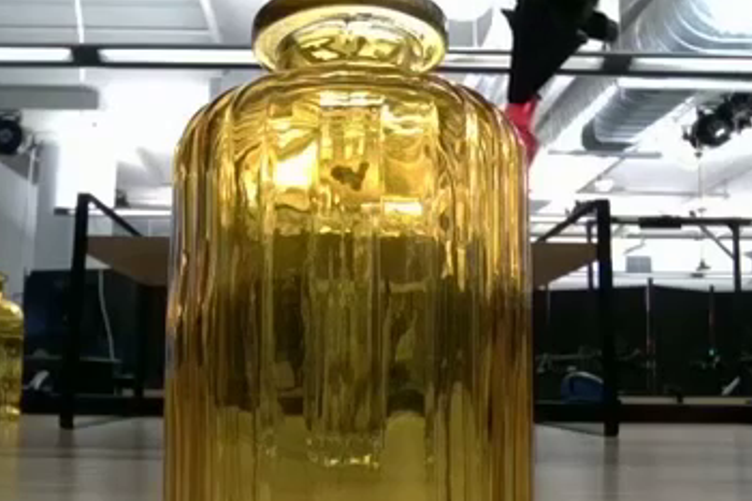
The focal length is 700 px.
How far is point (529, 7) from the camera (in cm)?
60.2
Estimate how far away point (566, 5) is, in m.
0.598
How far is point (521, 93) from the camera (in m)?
0.643
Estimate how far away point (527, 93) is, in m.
0.644
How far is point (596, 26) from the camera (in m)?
0.680
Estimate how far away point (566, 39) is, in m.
0.624
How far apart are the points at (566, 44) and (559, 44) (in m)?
0.016
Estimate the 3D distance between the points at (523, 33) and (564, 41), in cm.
3.7
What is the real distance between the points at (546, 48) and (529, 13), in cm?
3.3
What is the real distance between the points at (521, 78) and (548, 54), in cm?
3.2
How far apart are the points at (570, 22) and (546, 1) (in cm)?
8.1
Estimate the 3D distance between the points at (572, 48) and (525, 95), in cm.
5.5
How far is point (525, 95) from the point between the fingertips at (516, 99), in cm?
0.9
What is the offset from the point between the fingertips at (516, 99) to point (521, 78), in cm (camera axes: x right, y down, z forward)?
0.0, -1.5, -1.4
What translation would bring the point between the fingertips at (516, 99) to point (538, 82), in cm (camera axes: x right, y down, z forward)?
1.6, -1.2, -1.2
